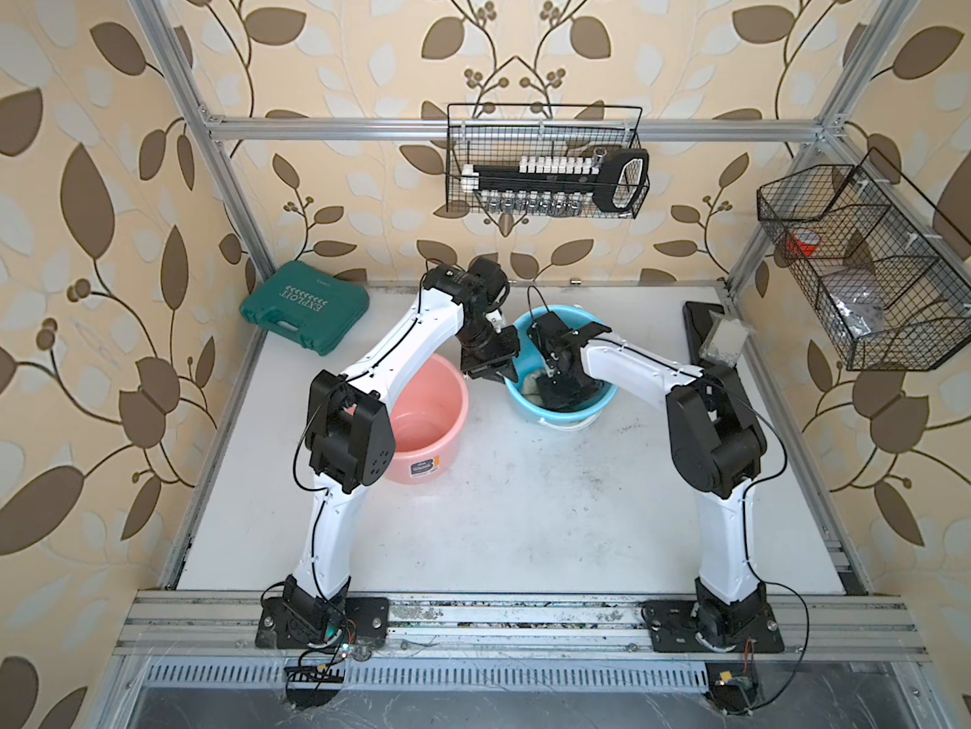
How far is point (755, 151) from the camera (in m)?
0.989
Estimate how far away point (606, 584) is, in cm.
80.2
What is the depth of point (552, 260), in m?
1.209
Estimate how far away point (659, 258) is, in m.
1.199
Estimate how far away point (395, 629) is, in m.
0.754
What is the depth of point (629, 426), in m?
0.971
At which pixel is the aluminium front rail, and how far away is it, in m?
(155, 627), 0.761 m
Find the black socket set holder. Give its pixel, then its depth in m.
(531, 184), 0.857 m
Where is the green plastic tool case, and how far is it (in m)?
(316, 305), 1.116 m
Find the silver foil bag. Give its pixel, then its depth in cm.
(862, 311), 73.5 cm
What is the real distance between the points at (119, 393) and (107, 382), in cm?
3.1
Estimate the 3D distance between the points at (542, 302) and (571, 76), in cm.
41.1
